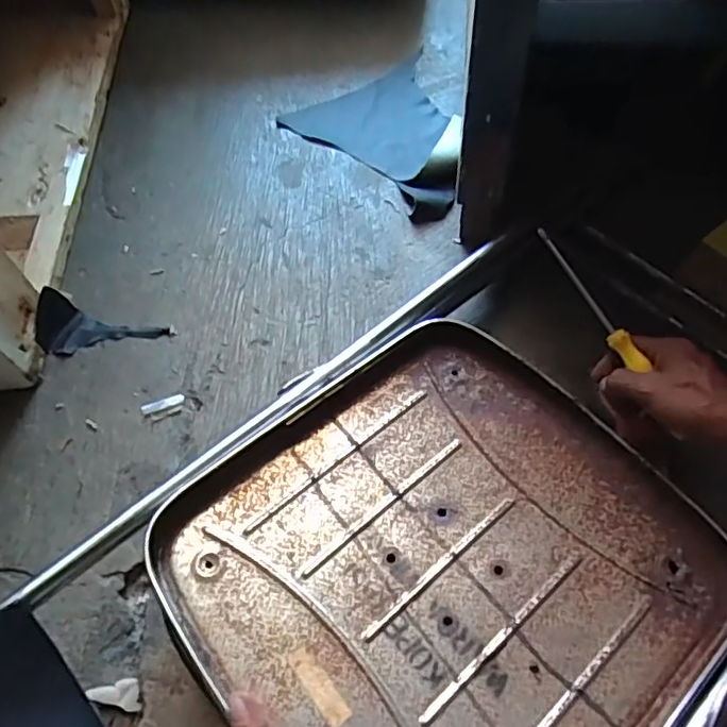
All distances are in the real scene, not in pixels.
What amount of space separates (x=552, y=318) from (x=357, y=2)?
625 millimetres

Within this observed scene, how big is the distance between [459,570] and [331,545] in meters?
0.107

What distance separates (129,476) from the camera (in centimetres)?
62.3

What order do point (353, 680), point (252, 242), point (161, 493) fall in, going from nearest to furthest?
1. point (353, 680)
2. point (161, 493)
3. point (252, 242)

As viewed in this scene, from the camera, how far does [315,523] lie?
52.2cm

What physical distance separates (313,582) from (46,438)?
0.340 m

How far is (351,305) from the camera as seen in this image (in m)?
0.711

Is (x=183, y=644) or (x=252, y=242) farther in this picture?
(x=252, y=242)

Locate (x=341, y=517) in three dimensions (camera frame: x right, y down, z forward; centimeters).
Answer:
(-1.9, 13.1, 52.5)

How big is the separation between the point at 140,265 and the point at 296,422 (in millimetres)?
334

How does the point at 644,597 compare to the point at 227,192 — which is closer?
the point at 644,597

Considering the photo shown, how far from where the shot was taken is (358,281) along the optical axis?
0.729 metres

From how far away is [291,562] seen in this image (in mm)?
503

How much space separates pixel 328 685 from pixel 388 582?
0.282ft

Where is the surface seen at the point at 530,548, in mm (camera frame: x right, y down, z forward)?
(140, 155, 513)

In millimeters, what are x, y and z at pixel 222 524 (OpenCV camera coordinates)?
(-119, 136, 521)

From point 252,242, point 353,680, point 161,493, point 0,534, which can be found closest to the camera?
point 353,680

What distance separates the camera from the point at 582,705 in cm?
45.2

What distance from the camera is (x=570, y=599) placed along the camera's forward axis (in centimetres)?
49.3

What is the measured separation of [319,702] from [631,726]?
0.744 feet

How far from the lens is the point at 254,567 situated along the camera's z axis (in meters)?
0.501

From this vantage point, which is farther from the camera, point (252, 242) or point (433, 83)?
point (433, 83)

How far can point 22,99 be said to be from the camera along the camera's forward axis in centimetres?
86.2
